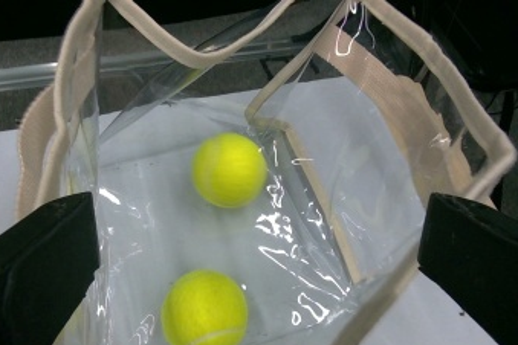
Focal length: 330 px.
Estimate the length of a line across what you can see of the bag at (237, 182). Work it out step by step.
Physical size: about 20.5 cm
Edges: (20, 182), (495, 182)
Size in the image = 495 - 20 = 475 px
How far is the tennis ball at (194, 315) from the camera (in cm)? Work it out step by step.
Physical size: about 6.5 cm
Edges: (161, 315), (246, 315)
Size in the image = 246 - 161 = 85 px
Distance = focal length * physical size / size in the image = 330 * 6.5 / 85 = 25.2 cm
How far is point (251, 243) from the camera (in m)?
0.322
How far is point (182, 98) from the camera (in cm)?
37.0
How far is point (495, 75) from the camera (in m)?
1.273
